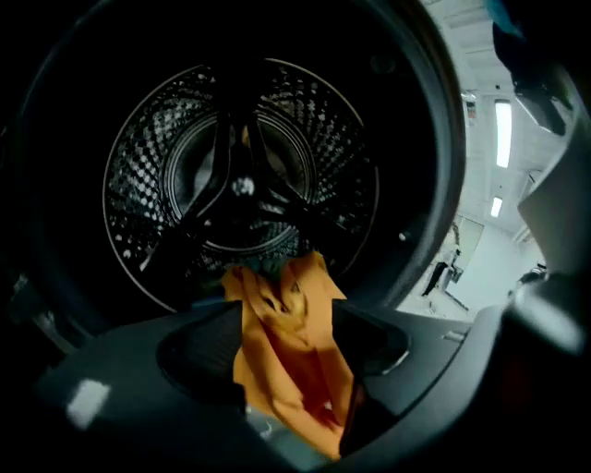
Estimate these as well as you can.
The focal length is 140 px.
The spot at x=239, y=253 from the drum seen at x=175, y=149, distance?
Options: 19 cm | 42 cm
42 cm
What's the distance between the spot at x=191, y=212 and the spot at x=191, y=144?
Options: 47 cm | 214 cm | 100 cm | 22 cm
22 cm
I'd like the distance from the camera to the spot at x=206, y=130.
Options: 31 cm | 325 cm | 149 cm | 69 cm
31 cm
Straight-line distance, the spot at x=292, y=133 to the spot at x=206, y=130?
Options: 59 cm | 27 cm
27 cm
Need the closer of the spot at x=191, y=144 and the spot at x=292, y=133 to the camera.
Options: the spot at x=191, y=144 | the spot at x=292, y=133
the spot at x=191, y=144
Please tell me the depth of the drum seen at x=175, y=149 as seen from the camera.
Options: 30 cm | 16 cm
30 cm
